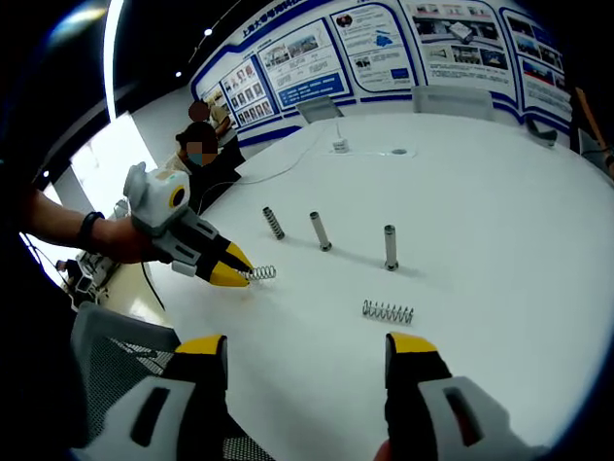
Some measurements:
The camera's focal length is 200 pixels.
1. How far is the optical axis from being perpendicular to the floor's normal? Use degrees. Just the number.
36
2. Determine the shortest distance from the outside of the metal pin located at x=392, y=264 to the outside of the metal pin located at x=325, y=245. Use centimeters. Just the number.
8
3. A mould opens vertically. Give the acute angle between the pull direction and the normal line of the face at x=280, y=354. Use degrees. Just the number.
0
